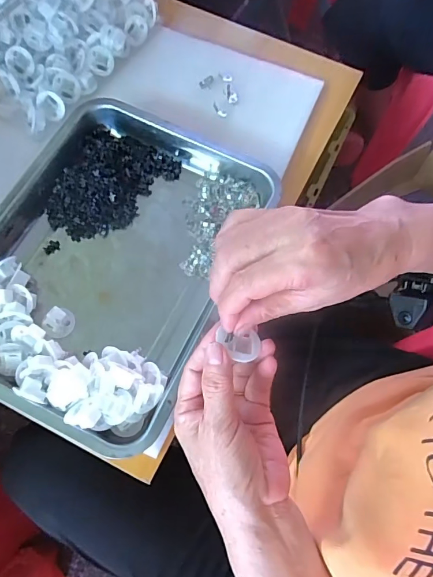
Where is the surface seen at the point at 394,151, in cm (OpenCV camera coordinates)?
(39.7, -29.9, 94.1)

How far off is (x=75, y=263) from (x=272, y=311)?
0.918 feet

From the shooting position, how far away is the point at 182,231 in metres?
0.487

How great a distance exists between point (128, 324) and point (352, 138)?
3.149ft

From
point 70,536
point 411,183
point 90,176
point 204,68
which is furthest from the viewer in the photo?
point 411,183

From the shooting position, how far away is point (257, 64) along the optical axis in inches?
23.79

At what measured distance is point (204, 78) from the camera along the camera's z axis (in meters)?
0.585

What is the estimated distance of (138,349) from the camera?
0.413 metres

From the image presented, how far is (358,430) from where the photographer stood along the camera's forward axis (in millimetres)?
392

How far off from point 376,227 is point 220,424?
17.0cm

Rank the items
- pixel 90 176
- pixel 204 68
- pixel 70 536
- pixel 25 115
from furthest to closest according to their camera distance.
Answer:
pixel 204 68
pixel 25 115
pixel 90 176
pixel 70 536

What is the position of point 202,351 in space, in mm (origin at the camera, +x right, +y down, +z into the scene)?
(-11, 49, 293)

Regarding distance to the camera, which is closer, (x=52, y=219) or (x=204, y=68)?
(x=52, y=219)

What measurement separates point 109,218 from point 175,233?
8.1 centimetres

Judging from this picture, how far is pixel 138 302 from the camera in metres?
0.452

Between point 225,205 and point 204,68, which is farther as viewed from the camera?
point 204,68

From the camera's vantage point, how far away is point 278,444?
0.958 feet

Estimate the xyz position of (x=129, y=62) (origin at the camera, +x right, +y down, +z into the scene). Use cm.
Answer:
(-12.4, -31.2, 59.0)

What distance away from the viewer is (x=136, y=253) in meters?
0.474

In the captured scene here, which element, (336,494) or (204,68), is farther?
(204,68)

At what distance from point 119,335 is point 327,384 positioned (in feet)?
0.833

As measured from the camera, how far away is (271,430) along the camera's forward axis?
0.301 m

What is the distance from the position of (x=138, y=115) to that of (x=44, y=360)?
0.323m
